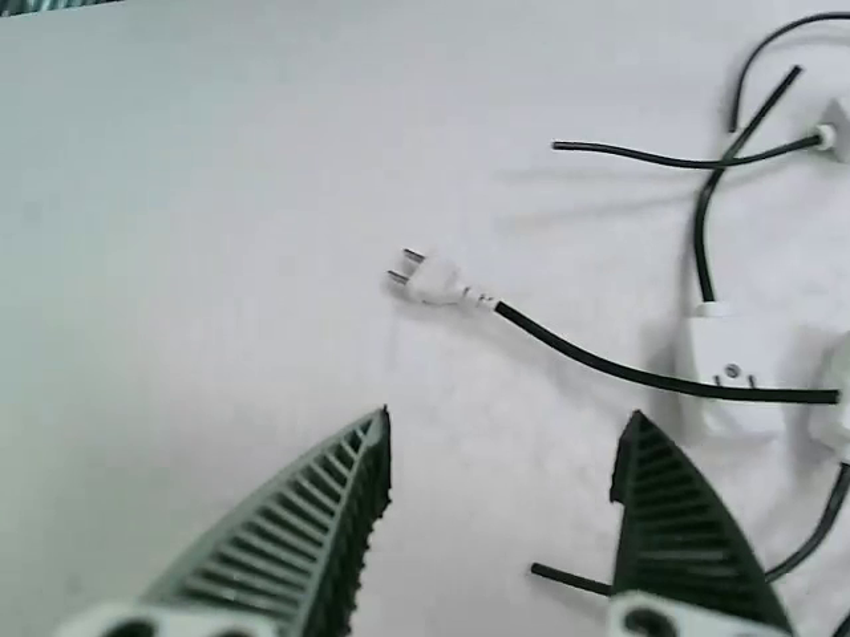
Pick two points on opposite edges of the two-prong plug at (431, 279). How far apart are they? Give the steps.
Real size ~ 3.8 cm
Edge pixels: (391, 270), (484, 292)
Size in pixels = sqrt((484 - 391)**2 + (292 - 270)**2) = 96 px
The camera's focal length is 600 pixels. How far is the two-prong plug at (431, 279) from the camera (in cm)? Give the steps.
Depth = focal length * real size / size in pixels = 600 * 3.8 / 96 = 23.8 cm
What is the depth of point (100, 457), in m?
0.227
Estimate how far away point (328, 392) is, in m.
0.226
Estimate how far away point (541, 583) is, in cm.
20.0
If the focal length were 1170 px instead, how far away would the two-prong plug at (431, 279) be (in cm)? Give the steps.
Depth = focal length * real size / size in pixels = 1170 * 3.8 / 96 = 46.3 cm
